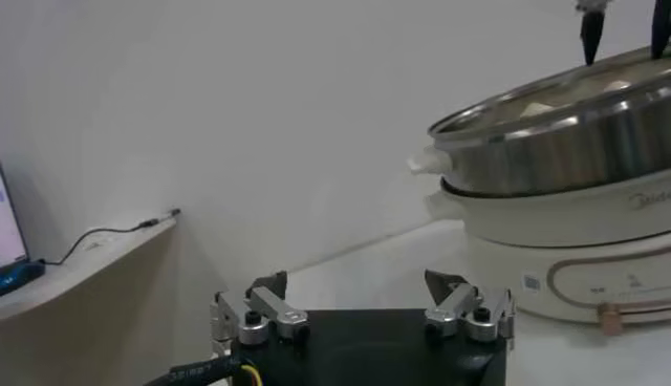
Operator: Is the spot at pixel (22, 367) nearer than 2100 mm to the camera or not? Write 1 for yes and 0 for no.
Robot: 1
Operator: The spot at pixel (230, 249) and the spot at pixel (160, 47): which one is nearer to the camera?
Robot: spot at pixel (160, 47)
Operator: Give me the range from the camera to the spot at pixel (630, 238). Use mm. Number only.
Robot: 285
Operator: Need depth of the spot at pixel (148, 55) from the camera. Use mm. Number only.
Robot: 671
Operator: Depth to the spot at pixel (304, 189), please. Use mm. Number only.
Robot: 740
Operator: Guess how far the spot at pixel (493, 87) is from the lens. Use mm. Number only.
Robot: 680
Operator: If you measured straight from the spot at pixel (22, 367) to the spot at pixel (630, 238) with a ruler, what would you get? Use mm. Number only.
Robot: 1238
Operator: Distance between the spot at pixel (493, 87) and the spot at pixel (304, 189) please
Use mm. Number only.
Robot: 432
